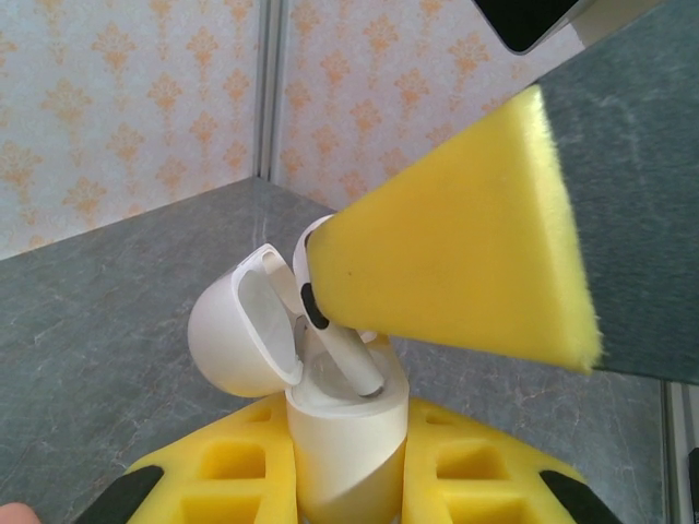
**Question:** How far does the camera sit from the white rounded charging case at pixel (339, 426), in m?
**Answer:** 0.064 m

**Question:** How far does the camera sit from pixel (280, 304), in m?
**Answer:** 0.082 m

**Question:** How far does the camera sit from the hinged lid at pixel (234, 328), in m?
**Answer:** 0.063 m

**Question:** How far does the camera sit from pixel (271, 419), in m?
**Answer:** 0.076 m

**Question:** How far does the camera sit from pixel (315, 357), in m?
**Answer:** 0.076 m

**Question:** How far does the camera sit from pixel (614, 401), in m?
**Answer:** 0.465 m

